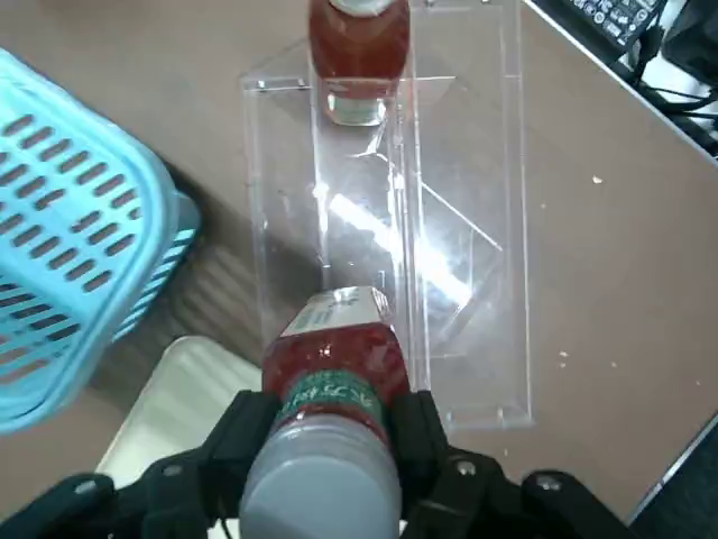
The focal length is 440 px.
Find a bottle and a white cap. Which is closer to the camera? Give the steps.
Bottle: at (357, 36), depth ≈ 23.4 cm
White cap: at (322, 482), depth ≈ 9.4 cm
Comparison: 9.4 < 23.4
Closer: white cap
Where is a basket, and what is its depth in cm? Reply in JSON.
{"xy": [98, 225], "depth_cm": 46.0}
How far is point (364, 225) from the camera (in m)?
0.471
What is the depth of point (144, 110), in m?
0.455
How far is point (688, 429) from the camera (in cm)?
50.3
